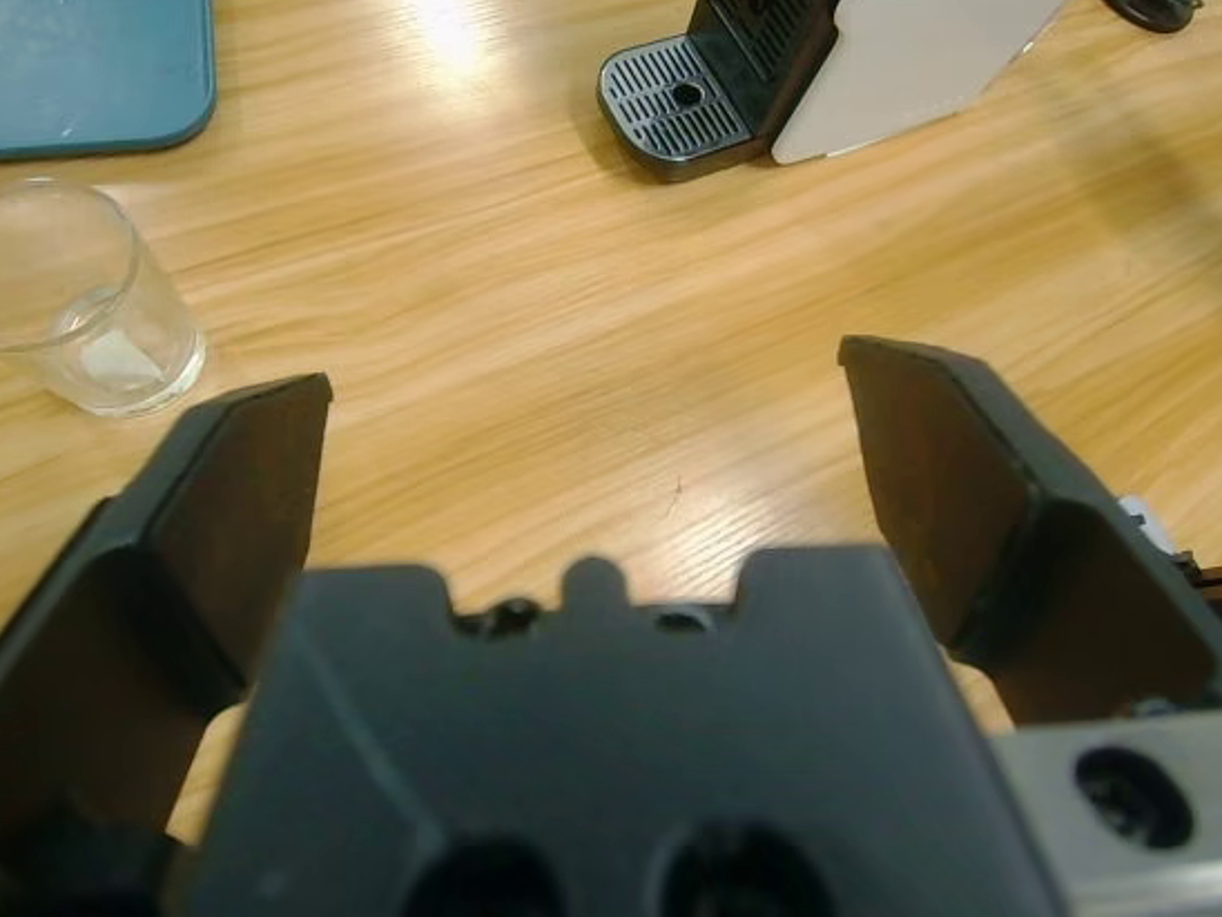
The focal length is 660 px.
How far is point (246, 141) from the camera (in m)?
0.367
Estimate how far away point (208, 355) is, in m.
0.328
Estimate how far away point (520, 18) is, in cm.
42.9
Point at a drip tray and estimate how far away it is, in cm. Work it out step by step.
Location: (665, 103)
Edge pixels: (629, 49), (710, 170)
Size in pixels = √((710 - 629)² + (170 - 49)²) = 146 px
Physical size ≈ 8.9 cm
Depth = focal length × physical size / size in pixels = 660 × 8.9 / 146 = 40.2 cm
